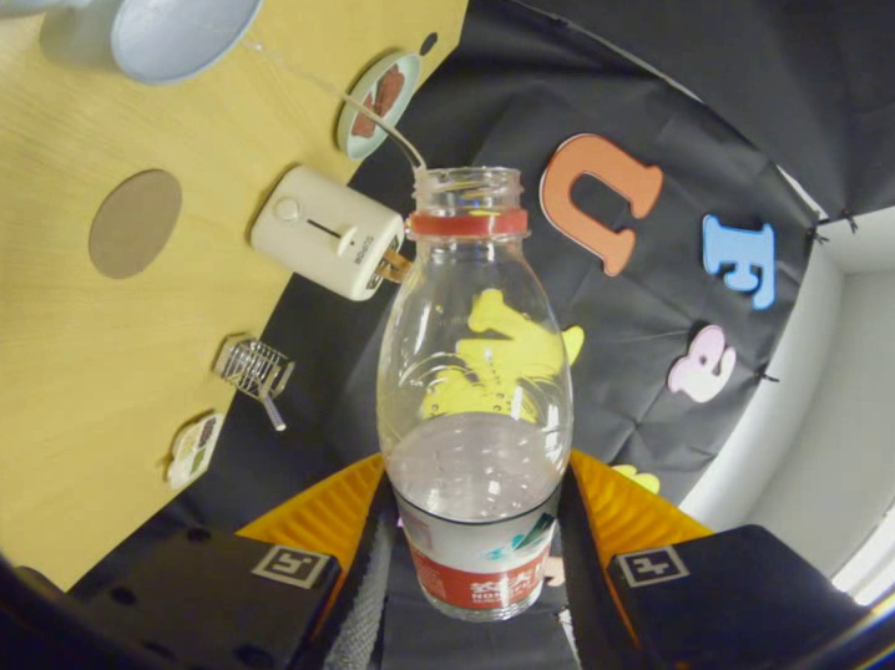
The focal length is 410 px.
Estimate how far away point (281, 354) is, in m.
0.749
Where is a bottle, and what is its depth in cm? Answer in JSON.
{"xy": [476, 395], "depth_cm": 9.9}
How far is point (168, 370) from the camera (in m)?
0.397
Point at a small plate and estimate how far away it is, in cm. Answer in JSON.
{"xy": [359, 146], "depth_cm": 57.8}
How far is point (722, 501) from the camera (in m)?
1.248
